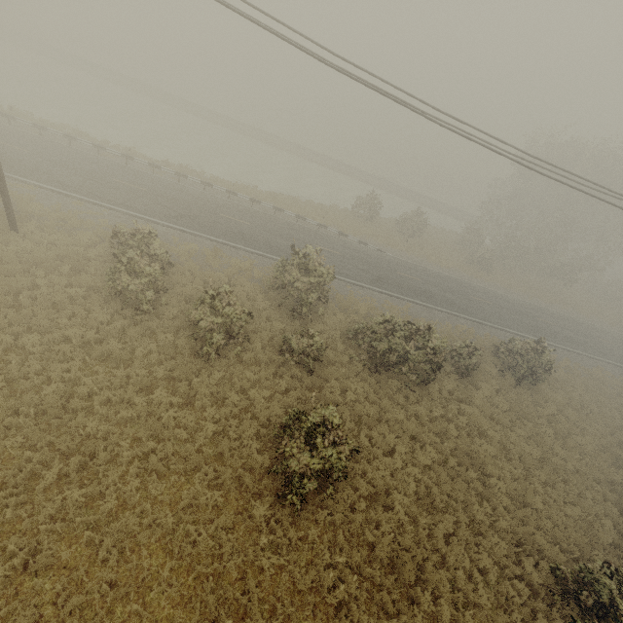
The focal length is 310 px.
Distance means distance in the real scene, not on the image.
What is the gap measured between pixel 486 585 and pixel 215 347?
1220cm

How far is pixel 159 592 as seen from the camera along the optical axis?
7.42 meters

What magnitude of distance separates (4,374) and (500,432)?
2023 centimetres

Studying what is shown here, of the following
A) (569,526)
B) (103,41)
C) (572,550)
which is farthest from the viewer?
(103,41)

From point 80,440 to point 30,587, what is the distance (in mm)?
3149

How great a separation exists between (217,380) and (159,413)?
97.5 inches

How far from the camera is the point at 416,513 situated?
1070 cm

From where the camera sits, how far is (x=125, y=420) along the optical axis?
1009cm

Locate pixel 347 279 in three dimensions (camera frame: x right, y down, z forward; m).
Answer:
(2.54, -2.26, 22.25)

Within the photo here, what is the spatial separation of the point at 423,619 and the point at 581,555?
7723 millimetres

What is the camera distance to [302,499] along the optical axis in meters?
9.12

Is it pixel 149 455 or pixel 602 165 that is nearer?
pixel 149 455

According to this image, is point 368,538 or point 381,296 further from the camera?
point 381,296

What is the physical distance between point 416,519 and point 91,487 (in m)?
10.2

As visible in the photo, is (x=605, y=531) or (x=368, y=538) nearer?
(x=368, y=538)

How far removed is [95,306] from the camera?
43.0 feet

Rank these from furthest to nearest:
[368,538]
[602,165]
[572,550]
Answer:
[602,165] → [572,550] → [368,538]

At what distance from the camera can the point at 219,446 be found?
10.0 m

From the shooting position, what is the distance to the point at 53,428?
9211 mm

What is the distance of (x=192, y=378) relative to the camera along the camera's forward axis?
12016mm
